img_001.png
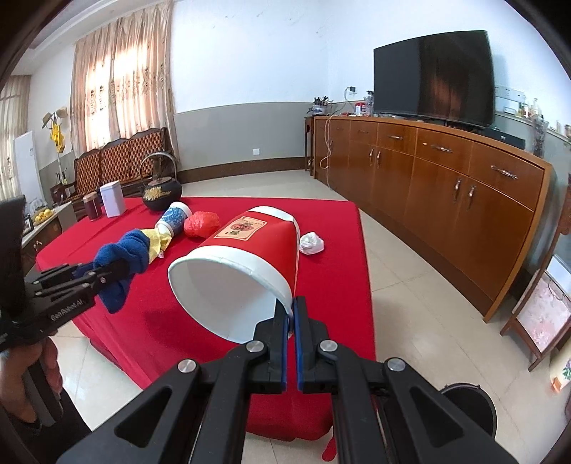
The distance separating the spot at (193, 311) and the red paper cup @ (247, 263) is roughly 6.3 centimetres.
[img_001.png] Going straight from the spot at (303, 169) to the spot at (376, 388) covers 310.7 centimetres.
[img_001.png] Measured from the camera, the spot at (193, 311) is 13.0 centimetres away.
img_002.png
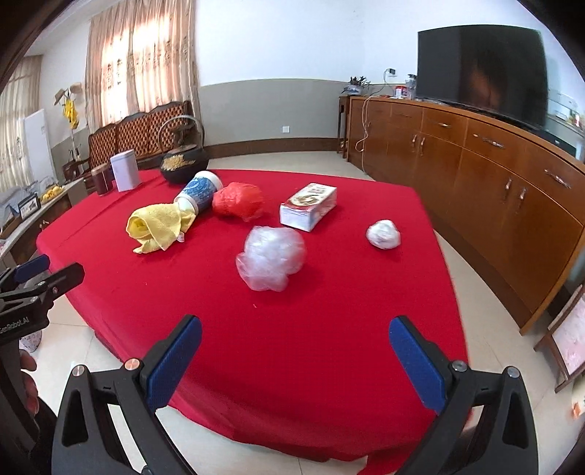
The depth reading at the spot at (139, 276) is 25.9 centimetres.
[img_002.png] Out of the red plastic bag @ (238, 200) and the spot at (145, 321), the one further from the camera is the red plastic bag @ (238, 200).
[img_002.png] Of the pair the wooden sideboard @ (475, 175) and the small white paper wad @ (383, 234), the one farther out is the wooden sideboard.
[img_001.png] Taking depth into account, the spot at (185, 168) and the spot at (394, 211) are 250.5 centimetres apart.
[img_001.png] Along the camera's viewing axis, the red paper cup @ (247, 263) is 9.9 centimetres out.
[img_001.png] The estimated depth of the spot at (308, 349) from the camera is 7.7 centimetres.
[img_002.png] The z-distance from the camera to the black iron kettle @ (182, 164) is 50.4 centimetres.
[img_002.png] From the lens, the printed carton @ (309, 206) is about 33.1 centimetres away.
